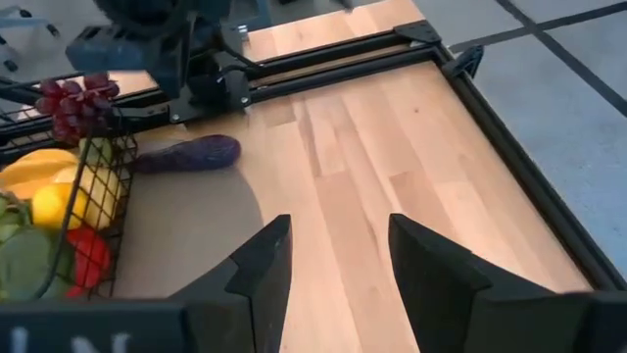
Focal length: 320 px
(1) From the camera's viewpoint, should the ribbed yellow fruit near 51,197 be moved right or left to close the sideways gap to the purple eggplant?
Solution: Right.
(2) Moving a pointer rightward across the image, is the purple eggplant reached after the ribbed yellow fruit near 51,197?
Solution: Yes.
